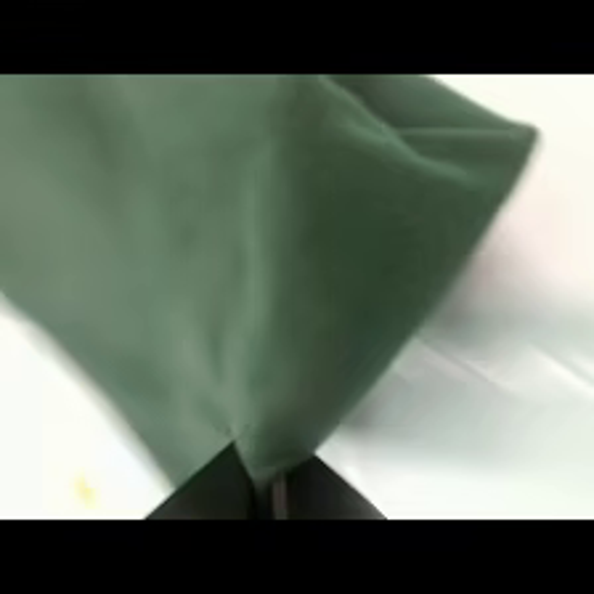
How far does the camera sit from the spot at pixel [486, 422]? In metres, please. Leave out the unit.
0.187
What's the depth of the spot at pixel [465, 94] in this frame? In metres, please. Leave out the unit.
0.158
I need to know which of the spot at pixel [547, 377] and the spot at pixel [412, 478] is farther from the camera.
spot at pixel [412, 478]
